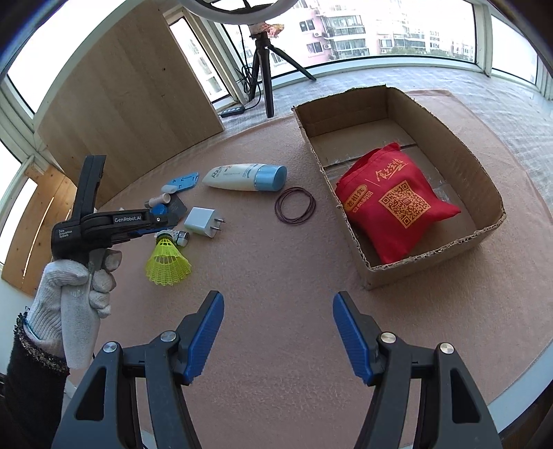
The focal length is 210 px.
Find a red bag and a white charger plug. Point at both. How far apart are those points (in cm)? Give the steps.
Red bag: pixel (384, 193), depth ≈ 16.9 cm
White charger plug: pixel (204, 222), depth ≈ 27.5 cm
Difference in the image plane ≈ 19.4 cm
Depth difference = 27.5 - 16.9 = 10.6 cm
Distance = sqrt(difference in the image plane^2 + depth difference^2) = sqrt(19.4^2 + 10.6^2) = 22.1 cm
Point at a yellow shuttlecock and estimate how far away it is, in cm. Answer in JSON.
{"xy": [166, 267], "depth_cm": 24.8}
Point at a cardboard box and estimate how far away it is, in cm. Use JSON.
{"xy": [340, 126], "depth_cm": 29.5}
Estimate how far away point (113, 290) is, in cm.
32.3
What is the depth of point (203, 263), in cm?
27.3
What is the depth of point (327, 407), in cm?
15.0
